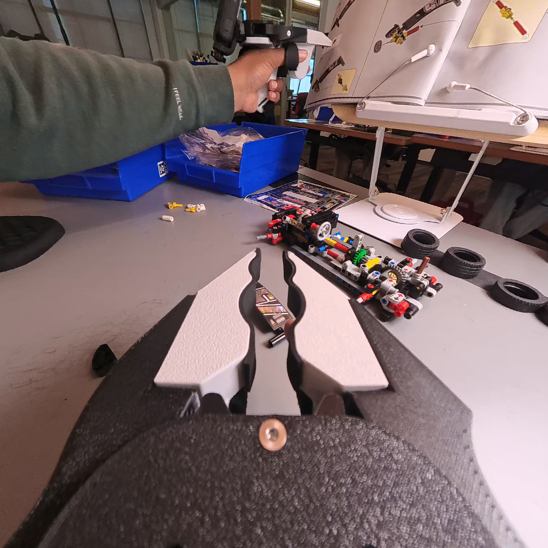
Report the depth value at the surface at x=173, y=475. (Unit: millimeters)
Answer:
44
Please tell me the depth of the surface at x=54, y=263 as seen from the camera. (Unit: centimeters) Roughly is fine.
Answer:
28
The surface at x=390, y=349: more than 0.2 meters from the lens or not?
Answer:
No
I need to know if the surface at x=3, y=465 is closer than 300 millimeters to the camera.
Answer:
Yes
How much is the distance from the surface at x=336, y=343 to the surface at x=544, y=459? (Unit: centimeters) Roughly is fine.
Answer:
19
